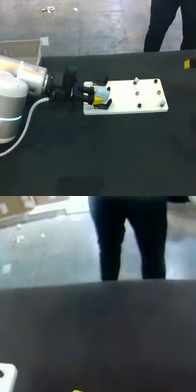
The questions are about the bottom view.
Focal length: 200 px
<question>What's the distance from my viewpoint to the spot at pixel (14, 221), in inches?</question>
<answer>About 106.2 in from the camera.</answer>
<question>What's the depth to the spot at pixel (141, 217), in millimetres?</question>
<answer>Close to 836 mm.</answer>
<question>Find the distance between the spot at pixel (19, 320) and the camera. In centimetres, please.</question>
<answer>Close to 33.8 cm.</answer>
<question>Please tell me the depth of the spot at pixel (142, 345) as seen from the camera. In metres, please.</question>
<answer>I'd say 0.293 m.</answer>
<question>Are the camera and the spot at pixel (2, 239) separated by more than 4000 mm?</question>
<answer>No</answer>
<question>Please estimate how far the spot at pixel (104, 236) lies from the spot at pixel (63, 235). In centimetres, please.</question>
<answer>About 130.7 cm.</answer>
